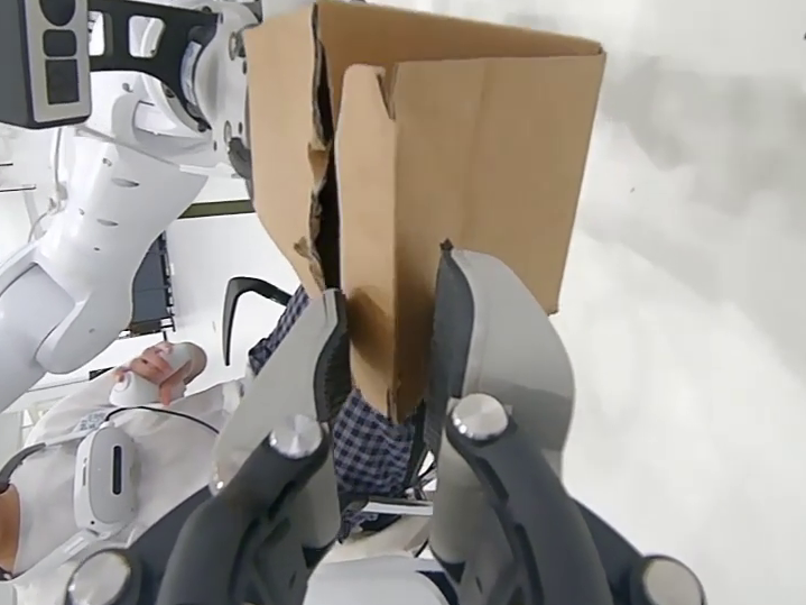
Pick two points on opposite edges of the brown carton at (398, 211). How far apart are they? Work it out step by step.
Actual size ~ 9.4 cm
Edges: (369, 401), (430, 14)
Size in pixels = sqrt((430 - 369)**2 + (401 - 14)**2) = 392 px
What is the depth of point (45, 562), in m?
0.703
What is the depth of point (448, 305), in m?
0.110
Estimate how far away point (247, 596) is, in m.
0.067
